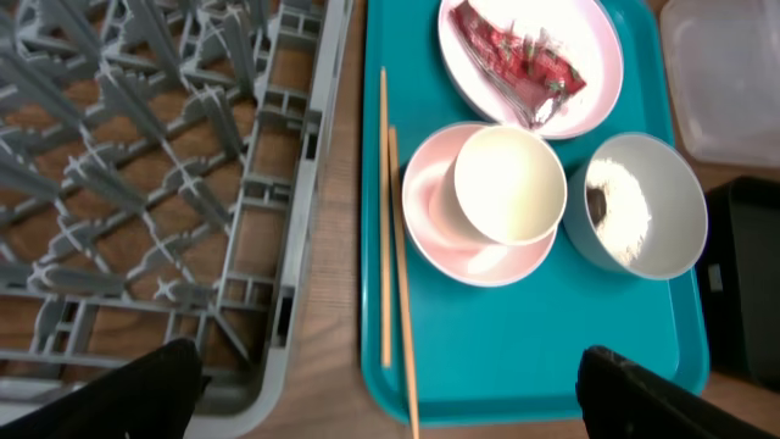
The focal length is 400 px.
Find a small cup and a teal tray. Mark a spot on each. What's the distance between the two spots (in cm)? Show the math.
Small cup: pixel (500, 194), depth ≈ 24.7 cm
Teal tray: pixel (502, 337), depth ≈ 31.5 cm
Offset in the image plane ≈ 11.1 cm
Depth offset = 31.5 - 24.7 = 6.8 cm
Straight-line distance = √(offset in the image plane² + depth offset²) = √(11.1² + 6.8²) = 13.0 cm
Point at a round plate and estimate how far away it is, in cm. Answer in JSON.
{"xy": [494, 266], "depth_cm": 29.4}
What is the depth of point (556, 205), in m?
0.25
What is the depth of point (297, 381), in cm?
27.6
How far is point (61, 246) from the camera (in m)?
0.24
